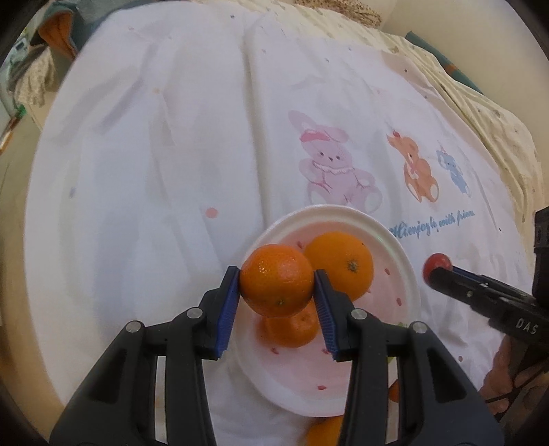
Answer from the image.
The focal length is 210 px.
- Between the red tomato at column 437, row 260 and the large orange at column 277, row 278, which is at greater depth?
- the red tomato
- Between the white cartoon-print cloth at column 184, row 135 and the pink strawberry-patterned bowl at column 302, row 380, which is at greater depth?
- the white cartoon-print cloth
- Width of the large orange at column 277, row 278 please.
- 40 mm
